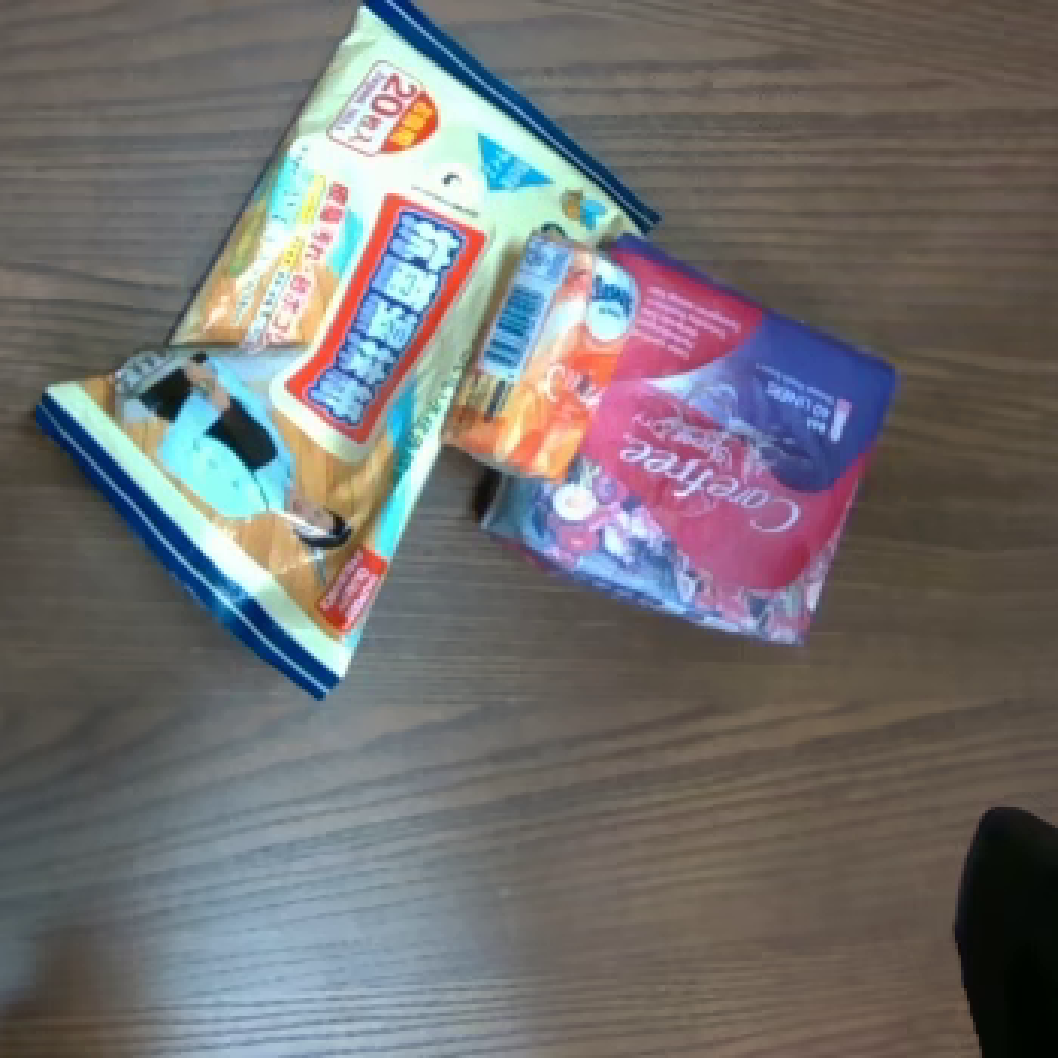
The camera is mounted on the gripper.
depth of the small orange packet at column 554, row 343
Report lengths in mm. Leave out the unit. 310
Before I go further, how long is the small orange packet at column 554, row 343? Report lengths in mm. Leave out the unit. 75
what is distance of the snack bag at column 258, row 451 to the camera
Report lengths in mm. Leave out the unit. 334
